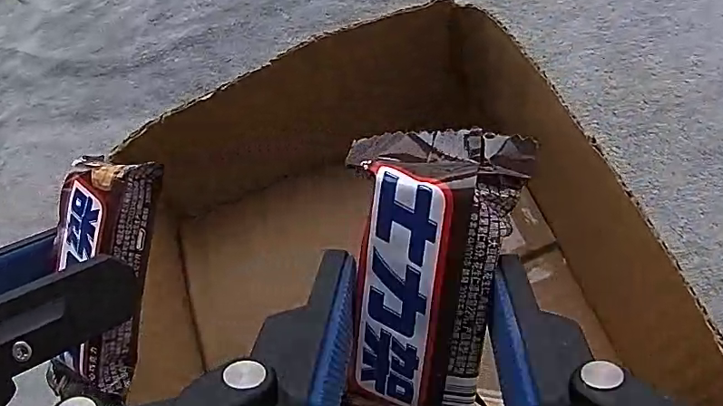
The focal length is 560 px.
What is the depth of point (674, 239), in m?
0.210
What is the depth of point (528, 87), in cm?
19.9
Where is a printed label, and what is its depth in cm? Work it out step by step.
Position in the image: (404, 260)
Edge pixels: (360, 281), (439, 291)
Size in the image = sqrt((439 - 360)^2 + (291 - 281)^2) = 80 px
Actual size ≈ 1.7 cm
Depth = focal length * actual size / size in the image = 560 * 1.7 / 80 = 11.9 cm
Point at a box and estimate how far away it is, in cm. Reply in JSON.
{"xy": [258, 195], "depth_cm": 25.0}
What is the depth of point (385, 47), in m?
0.224
